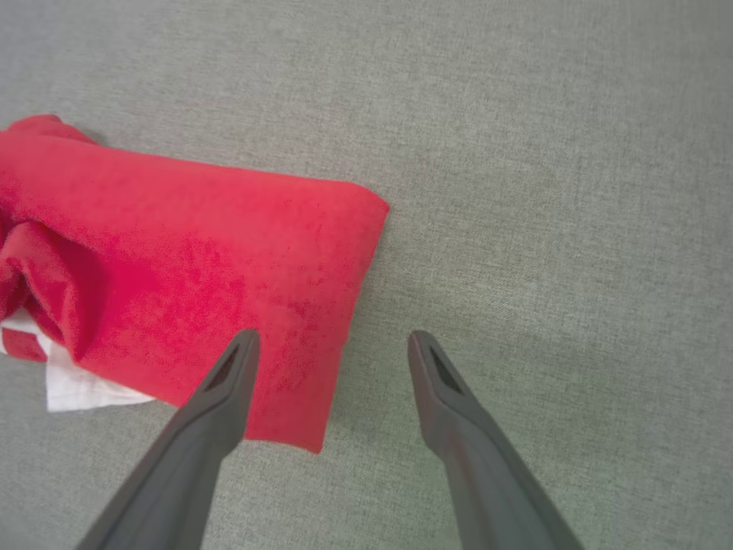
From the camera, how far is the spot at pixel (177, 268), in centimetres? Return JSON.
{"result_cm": 14.9}
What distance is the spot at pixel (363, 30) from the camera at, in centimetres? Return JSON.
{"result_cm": 21.4}
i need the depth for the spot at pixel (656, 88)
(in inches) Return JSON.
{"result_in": 8.0}
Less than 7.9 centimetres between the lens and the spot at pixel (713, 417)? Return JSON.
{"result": false}
